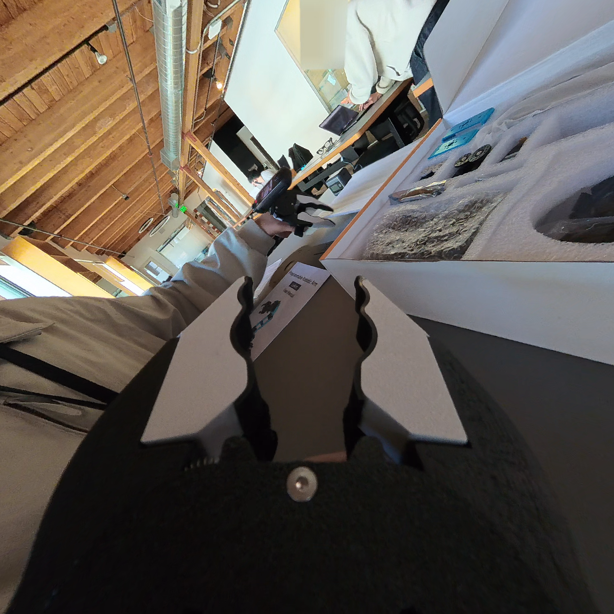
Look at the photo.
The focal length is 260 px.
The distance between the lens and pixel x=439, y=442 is 0.061 meters.
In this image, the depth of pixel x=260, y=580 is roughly 0.039 meters.
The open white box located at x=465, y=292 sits 0.185 meters from the camera.
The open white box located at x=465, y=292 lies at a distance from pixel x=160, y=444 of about 0.198 meters.
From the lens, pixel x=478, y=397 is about 0.071 meters away.
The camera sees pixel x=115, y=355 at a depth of 0.402 meters.
